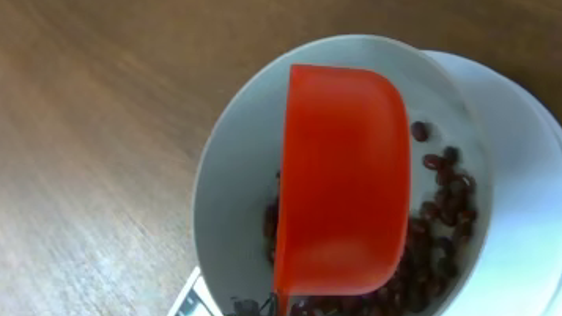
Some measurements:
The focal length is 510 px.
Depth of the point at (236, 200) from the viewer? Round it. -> 22 centimetres.
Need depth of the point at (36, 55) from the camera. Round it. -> 50 centimetres.
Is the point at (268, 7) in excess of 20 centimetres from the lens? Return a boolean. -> True
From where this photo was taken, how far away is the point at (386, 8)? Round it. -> 29 centimetres.
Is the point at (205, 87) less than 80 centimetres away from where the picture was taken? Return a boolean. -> True
